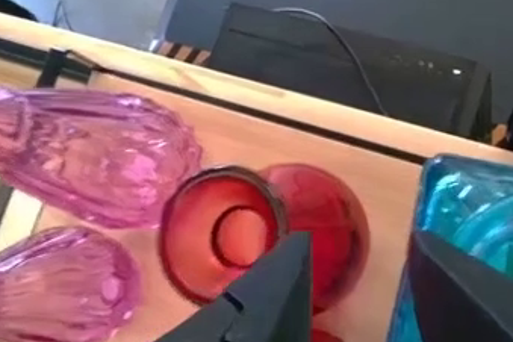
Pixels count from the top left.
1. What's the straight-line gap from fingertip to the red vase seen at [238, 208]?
roughly 0.063 m
